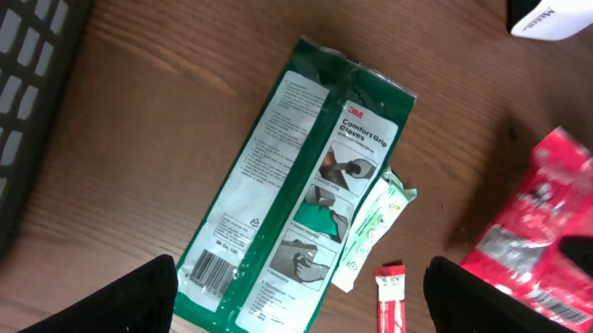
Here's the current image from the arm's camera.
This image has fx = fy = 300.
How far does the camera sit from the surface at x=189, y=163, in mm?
about 296 mm
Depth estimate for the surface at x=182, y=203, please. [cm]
about 29.2 cm
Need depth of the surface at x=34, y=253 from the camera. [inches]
about 10.5 in
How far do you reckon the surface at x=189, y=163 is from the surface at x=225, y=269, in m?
about 0.108 m
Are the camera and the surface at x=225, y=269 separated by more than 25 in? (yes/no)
no
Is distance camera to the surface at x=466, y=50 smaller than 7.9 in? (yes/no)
no
